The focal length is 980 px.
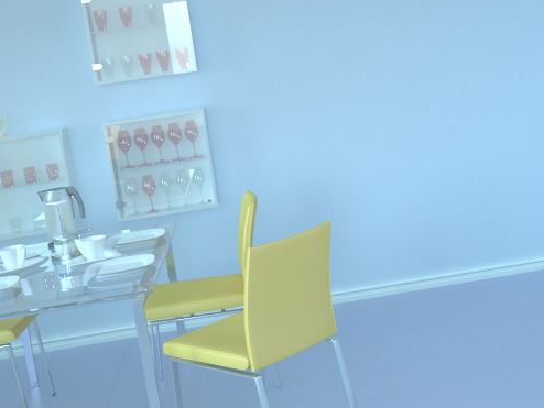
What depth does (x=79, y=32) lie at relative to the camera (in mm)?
4458

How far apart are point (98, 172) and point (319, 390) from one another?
5.29 feet

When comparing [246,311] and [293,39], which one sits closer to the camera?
[246,311]

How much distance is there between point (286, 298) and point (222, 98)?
1.81 meters

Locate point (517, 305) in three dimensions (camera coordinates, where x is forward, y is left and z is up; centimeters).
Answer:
(420, -106, -44)

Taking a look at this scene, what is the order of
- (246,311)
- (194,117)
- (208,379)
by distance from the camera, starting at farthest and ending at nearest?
(194,117) → (208,379) → (246,311)

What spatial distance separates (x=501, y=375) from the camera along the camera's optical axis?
11.2 ft

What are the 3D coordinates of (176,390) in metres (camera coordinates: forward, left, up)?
(3.16, 0.30, -0.59)

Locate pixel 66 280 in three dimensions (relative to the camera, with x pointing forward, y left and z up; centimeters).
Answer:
(326, 67, -25)

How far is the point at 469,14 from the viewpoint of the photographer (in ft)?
14.8

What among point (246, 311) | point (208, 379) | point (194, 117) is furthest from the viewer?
point (194, 117)

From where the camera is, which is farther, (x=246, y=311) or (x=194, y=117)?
(x=194, y=117)

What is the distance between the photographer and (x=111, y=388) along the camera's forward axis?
13.1 ft

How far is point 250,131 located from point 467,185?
1.07 metres

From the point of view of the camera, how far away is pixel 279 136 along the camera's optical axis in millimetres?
4563

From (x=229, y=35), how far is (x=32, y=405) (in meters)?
1.81

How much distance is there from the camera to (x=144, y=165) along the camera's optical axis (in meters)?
4.40

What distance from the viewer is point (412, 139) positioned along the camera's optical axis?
15.1 ft

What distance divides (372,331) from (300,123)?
1.04 metres

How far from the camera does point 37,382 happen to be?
4.17 meters

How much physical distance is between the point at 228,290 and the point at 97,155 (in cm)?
120

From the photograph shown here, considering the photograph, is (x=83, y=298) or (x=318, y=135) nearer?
(x=83, y=298)

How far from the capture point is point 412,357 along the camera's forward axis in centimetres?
375
